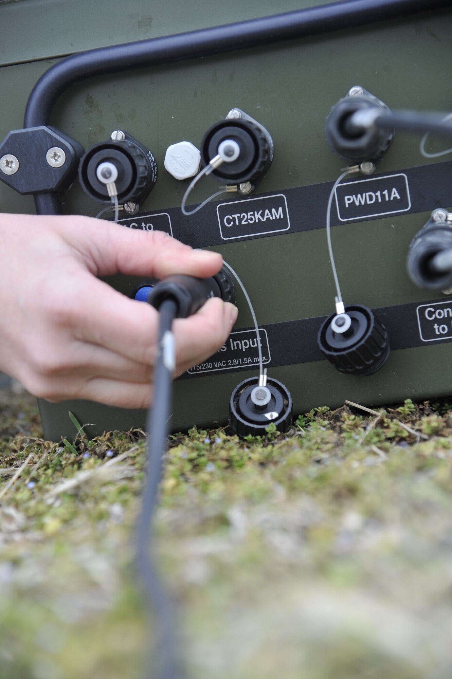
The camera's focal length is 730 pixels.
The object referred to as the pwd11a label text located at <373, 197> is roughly 38 mm long.
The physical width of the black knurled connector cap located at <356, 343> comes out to 35 mm.
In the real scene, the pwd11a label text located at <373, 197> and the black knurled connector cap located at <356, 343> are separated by 77 mm, point to point.
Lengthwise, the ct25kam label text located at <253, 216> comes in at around 37 mm.
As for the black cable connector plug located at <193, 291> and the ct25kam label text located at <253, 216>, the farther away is the ct25kam label text.
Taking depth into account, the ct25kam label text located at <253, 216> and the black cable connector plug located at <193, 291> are 79 mm apart.
